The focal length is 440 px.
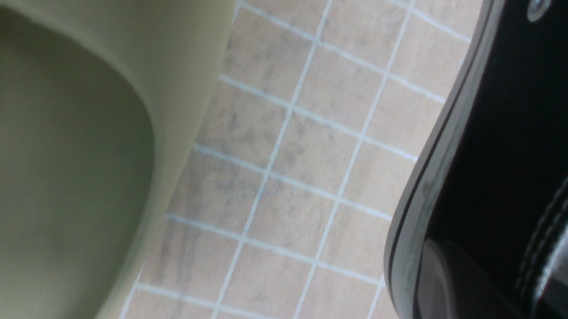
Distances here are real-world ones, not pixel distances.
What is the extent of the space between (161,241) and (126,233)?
36mm

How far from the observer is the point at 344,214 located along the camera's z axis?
10.76 inches

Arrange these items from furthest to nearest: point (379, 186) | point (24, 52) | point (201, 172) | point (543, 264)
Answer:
1. point (379, 186)
2. point (201, 172)
3. point (24, 52)
4. point (543, 264)

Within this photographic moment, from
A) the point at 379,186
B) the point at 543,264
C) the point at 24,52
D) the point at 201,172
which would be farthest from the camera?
the point at 379,186

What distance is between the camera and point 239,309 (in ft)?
0.846

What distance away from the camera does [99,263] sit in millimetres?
214

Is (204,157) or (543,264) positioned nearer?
(543,264)

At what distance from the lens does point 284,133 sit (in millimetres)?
259

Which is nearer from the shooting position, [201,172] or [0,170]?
[0,170]

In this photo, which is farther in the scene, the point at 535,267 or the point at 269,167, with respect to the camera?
the point at 269,167

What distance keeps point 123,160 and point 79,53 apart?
0.055m

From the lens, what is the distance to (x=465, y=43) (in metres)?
0.289

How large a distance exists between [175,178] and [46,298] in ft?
0.281

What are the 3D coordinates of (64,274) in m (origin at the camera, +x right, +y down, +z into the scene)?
(-0.108, 0.057, 0.213)

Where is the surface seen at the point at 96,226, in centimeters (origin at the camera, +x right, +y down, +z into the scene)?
(-9.3, 3.3, 21.6)

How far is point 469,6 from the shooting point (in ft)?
0.944

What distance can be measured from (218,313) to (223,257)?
0.034 meters

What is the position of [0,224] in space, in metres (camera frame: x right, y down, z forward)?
(-0.131, 0.030, 0.200)

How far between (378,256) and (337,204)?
45 millimetres

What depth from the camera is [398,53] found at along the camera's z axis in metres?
0.276

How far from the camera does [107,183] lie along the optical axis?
0.710 feet

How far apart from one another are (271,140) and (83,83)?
104 mm

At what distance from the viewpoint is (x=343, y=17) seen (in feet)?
0.870
